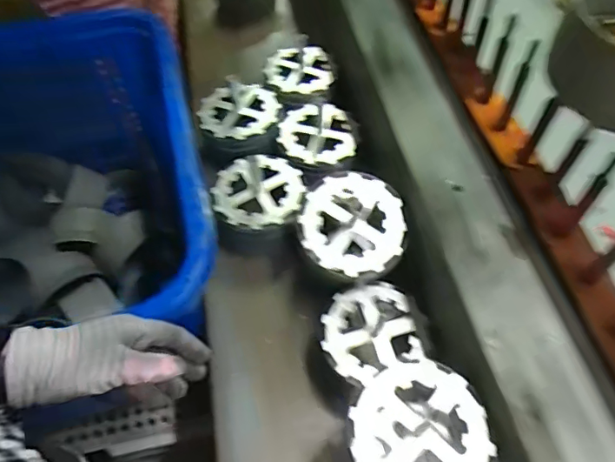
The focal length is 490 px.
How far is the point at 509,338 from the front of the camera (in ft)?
1.555

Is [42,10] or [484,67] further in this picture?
[42,10]

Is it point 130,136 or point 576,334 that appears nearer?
point 576,334

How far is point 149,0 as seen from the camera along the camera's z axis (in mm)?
1034

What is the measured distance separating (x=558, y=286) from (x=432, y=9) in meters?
0.449

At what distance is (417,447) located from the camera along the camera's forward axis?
462 mm

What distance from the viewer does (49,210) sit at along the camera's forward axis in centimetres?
96.7

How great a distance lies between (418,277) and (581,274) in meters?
0.175

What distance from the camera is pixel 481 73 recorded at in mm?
605

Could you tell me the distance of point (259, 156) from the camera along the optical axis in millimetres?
746

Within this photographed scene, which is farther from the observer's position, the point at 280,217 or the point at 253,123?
the point at 253,123

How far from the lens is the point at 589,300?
478 millimetres

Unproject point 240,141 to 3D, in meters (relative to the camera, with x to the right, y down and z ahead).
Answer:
(-0.105, -0.144, 0.777)

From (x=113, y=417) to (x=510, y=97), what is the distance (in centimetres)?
83.4

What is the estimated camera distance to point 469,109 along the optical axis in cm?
62.8

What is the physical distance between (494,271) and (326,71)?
48.9cm

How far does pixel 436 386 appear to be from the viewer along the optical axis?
1.583 ft

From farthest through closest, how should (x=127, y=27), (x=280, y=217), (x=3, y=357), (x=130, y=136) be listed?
1. (x=130, y=136)
2. (x=127, y=27)
3. (x=280, y=217)
4. (x=3, y=357)

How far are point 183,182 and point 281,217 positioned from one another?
5.44 inches

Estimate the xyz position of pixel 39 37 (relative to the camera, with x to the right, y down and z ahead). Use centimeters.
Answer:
(-48.3, -35.2, 88.9)

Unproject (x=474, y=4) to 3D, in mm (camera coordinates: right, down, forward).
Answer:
(212, -286, 585)

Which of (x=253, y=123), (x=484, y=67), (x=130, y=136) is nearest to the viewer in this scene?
(x=484, y=67)

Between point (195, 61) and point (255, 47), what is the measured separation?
142 millimetres
